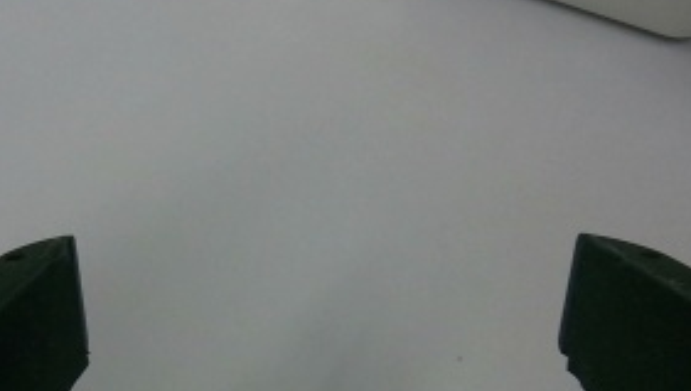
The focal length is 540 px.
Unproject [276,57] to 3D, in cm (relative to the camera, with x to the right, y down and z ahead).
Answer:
(-3.9, -7.6, 29.6)

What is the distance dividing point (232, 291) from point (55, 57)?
0.599 feet

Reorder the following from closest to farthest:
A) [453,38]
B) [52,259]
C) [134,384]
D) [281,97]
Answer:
[52,259] → [134,384] → [281,97] → [453,38]

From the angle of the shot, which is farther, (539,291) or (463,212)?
(463,212)

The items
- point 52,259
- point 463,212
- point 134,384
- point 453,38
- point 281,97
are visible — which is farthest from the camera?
point 453,38

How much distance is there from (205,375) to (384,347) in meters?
0.064

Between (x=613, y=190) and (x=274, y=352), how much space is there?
167mm

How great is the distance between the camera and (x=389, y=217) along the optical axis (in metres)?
0.230

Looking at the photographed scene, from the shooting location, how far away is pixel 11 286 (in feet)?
0.224

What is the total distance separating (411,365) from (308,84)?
15.6 cm

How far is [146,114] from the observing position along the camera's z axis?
25.9 cm

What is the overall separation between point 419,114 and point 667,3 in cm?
14.7

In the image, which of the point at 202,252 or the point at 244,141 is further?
the point at 244,141

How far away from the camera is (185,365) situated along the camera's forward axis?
179mm

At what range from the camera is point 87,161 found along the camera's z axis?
236 mm

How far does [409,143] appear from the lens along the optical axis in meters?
0.260

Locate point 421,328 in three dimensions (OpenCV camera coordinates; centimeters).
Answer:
(2.7, 4.9, 19.8)

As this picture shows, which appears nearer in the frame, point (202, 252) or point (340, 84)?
point (202, 252)

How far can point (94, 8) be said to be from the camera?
1.035ft

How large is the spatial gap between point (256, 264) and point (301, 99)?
0.331 ft

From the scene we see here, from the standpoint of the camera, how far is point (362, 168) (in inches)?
9.74

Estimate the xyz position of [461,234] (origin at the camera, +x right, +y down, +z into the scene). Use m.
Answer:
(0.047, 0.016, 0.227)

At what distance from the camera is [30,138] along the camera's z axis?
24.1 centimetres
